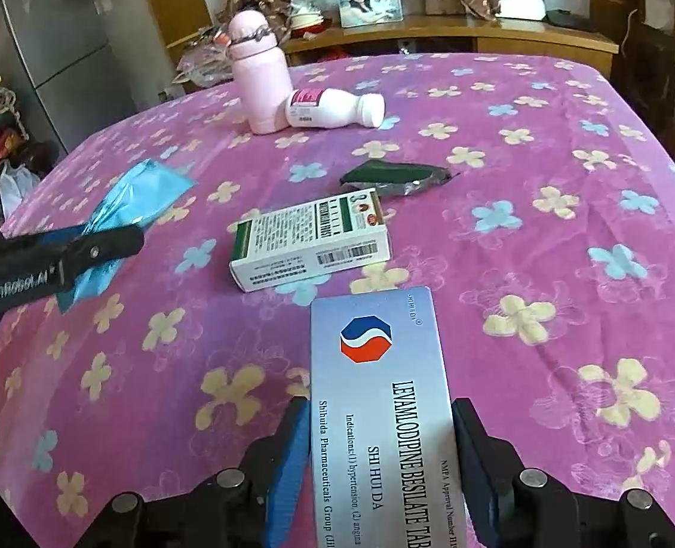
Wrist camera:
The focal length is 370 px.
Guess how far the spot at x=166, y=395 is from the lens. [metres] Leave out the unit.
0.211
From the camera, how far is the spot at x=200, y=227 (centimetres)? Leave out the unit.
33.6
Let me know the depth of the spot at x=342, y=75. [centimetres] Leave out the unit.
59.8
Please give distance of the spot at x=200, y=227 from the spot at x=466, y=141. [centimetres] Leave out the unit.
27.3
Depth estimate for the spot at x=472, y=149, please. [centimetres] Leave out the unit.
32.7
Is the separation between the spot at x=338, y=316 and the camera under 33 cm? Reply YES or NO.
YES
